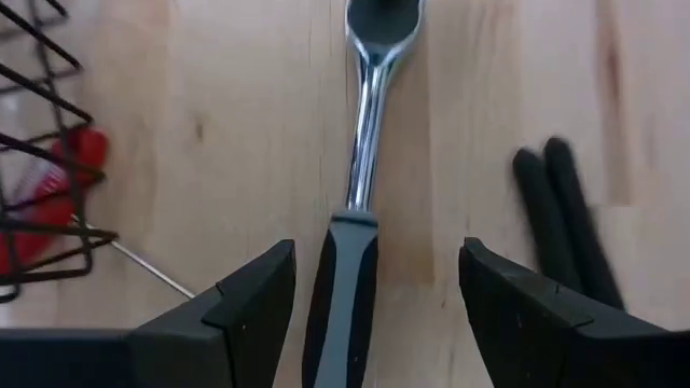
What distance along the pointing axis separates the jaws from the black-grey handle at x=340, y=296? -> About 1.7 centimetres.
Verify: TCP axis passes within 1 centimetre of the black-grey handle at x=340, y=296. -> No.
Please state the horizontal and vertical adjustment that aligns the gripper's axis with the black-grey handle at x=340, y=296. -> Left 1.3 centimetres and down 2.7 centimetres.
